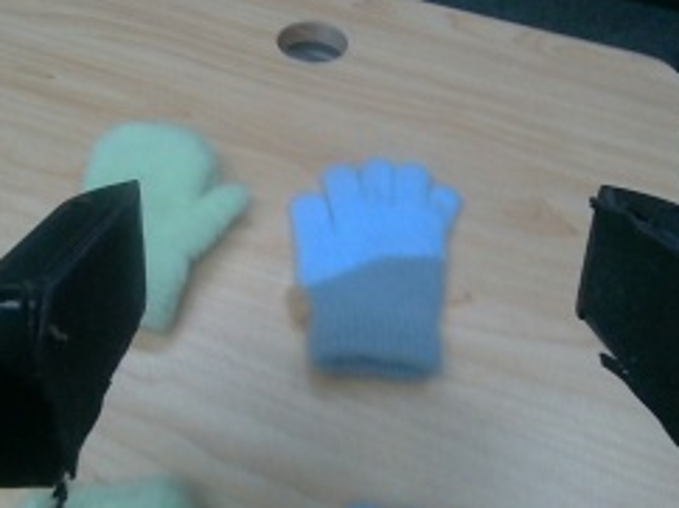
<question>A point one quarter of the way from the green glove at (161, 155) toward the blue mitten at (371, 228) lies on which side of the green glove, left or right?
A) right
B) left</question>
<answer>A)</answer>
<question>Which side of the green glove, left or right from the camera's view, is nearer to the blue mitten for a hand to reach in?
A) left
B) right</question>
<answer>B)</answer>
